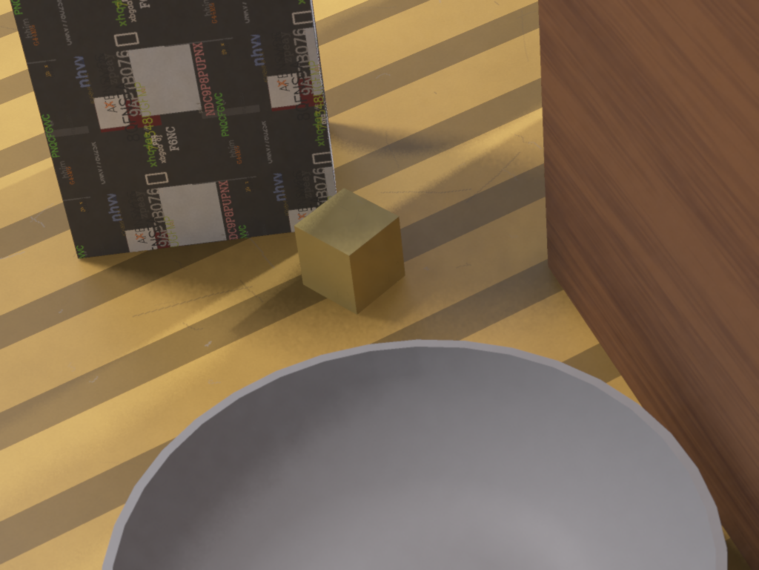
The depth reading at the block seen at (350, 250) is 617 millimetres.
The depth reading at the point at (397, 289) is 641 millimetres.
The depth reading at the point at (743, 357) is 495 millimetres.
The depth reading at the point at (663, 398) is 568 millimetres.
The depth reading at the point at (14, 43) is 775 millimetres.
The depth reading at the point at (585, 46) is 541 millimetres.
